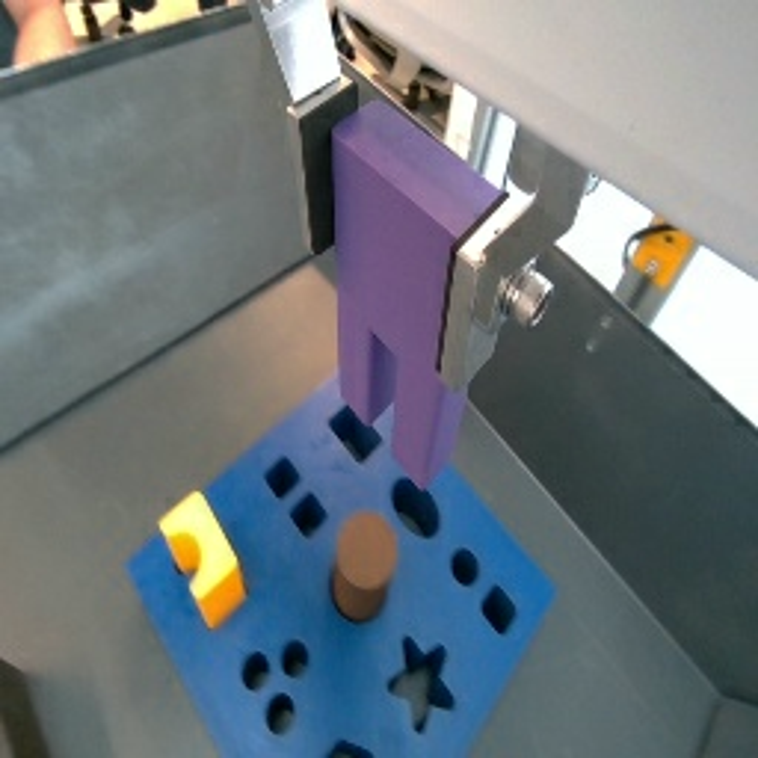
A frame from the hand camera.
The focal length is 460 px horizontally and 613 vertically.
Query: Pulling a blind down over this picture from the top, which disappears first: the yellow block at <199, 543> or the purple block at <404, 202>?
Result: the purple block
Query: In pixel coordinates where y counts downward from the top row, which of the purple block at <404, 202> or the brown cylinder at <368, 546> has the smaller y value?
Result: the purple block
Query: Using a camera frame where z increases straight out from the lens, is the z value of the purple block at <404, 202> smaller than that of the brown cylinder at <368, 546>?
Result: yes
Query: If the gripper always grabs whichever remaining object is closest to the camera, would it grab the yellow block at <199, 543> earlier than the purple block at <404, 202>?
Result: no
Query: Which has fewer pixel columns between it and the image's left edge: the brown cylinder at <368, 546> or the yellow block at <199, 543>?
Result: the yellow block
